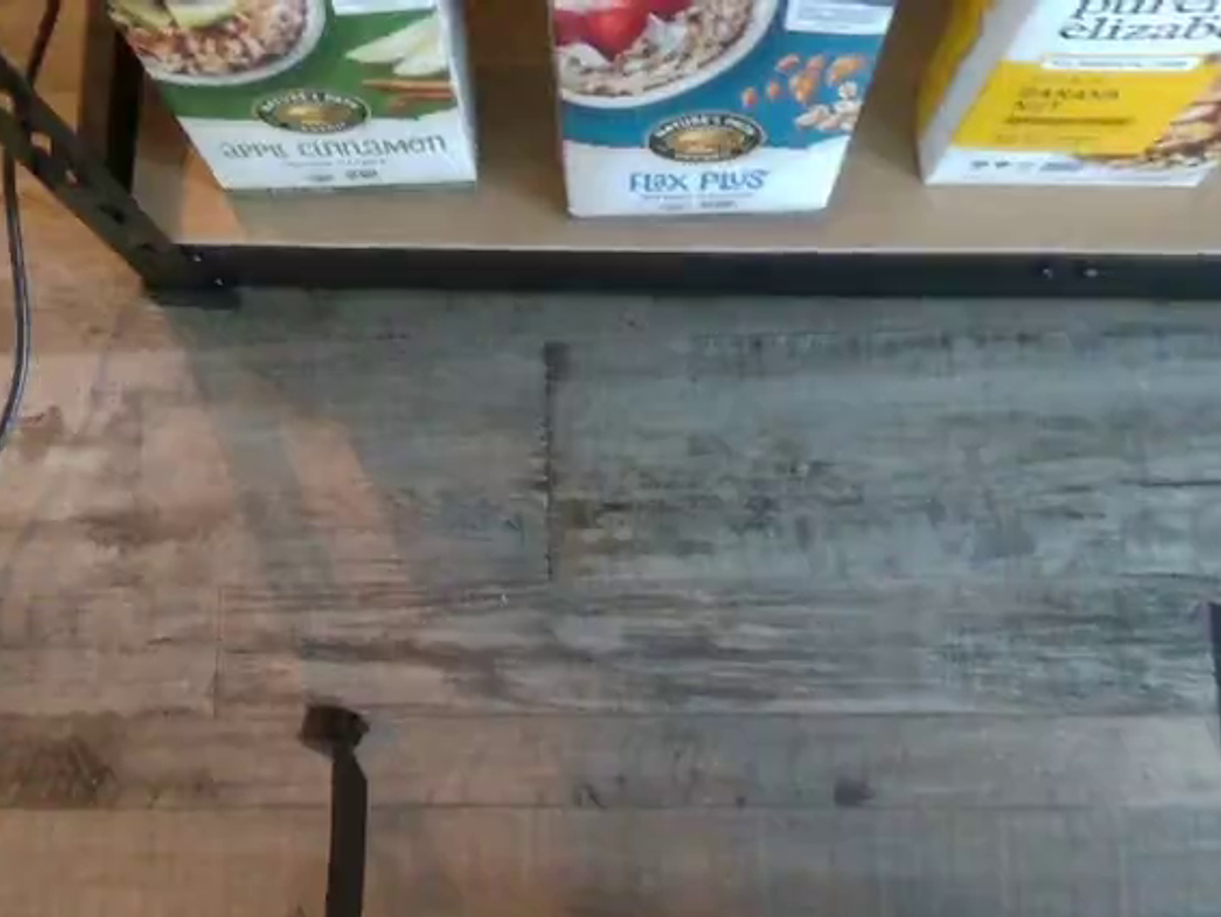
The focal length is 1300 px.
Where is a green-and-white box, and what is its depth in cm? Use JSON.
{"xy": [313, 96], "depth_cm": 54.7}
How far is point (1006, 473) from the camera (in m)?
0.688
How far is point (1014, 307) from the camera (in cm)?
70.0
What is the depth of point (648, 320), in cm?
71.0
